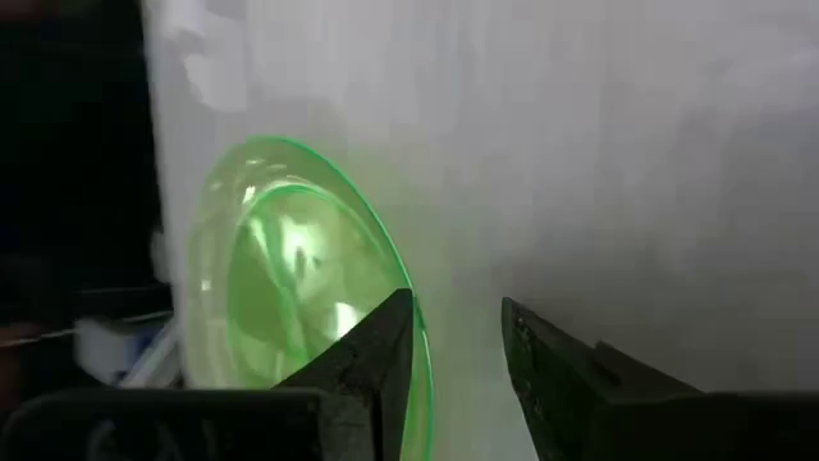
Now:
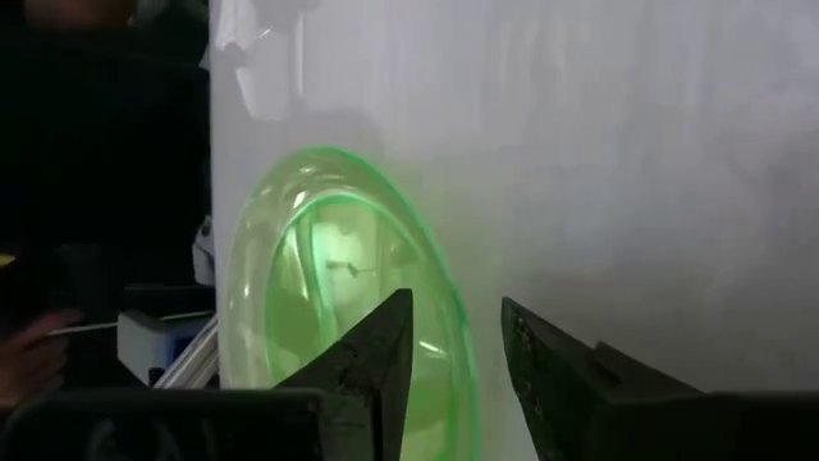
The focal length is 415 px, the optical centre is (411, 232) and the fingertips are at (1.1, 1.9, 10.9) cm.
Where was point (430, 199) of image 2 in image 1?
[383, 188]
